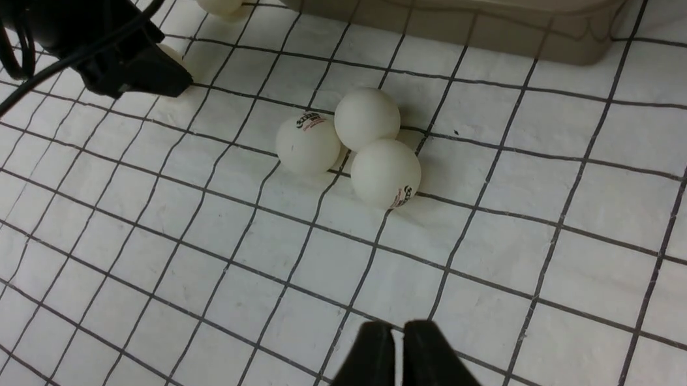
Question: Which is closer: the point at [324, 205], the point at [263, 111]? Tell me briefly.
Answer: The point at [324, 205].

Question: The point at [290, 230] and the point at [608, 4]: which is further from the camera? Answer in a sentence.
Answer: The point at [290, 230] is farther.

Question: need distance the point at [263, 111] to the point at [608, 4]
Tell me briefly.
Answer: Close to 25cm.

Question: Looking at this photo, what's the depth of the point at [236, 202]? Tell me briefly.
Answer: Roughly 41cm.

